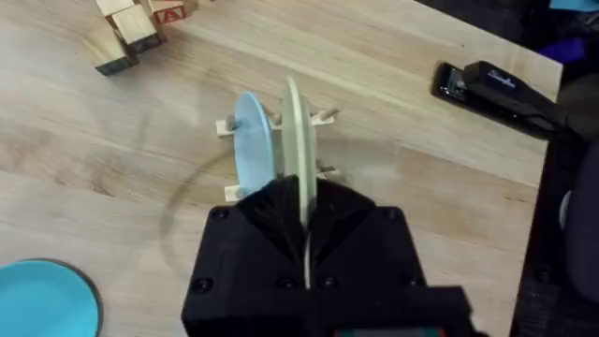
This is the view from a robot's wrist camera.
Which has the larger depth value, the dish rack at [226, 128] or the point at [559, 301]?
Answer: point at [559, 301]
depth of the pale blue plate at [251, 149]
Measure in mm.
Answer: 315
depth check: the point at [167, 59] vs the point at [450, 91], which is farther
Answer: point at [450, 91]
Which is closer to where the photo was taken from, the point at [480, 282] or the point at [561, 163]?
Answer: point at [480, 282]
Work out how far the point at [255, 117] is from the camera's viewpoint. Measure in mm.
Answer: 279
